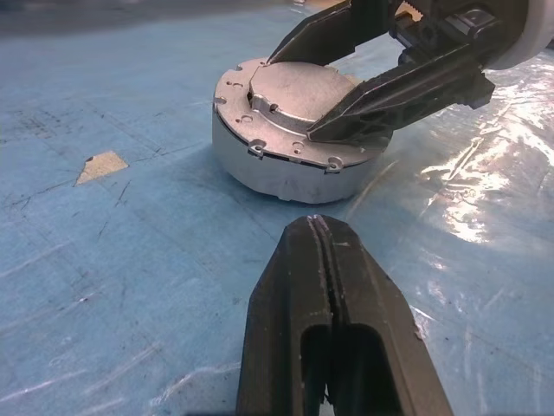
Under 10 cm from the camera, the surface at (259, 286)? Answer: Yes
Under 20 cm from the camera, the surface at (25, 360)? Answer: Yes
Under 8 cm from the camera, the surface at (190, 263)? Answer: No
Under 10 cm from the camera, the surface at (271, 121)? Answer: No
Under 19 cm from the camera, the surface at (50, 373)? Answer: Yes
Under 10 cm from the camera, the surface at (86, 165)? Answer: No
